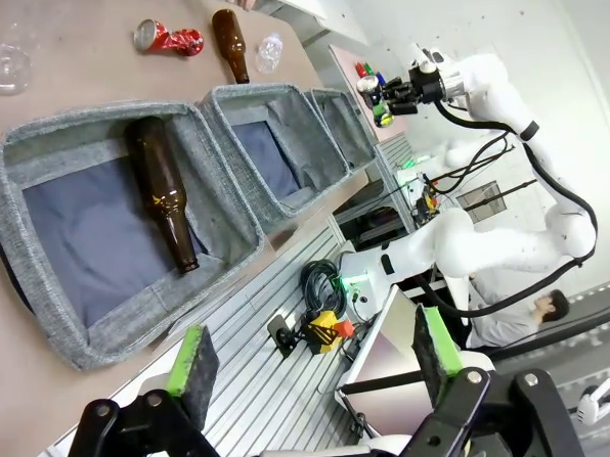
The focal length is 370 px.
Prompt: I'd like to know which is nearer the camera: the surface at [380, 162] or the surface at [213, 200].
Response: The nearer one is the surface at [213, 200].

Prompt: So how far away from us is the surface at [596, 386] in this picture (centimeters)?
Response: Approximately 101.1 centimeters.

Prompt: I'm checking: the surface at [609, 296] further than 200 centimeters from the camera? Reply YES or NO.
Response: YES.

